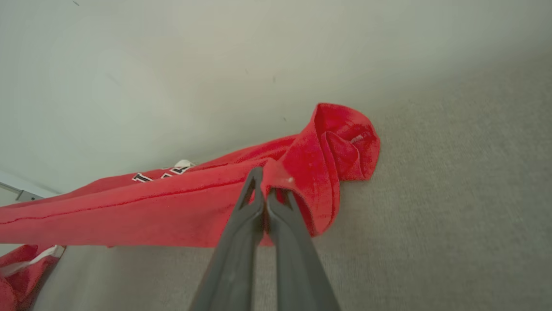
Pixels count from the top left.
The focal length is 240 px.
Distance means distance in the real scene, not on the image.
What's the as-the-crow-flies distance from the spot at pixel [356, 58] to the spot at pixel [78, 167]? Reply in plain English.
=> Estimated: 879 mm.
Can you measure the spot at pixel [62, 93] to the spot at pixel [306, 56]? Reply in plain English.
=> approx 488 mm
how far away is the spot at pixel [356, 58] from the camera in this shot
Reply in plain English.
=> It's 330 mm away.
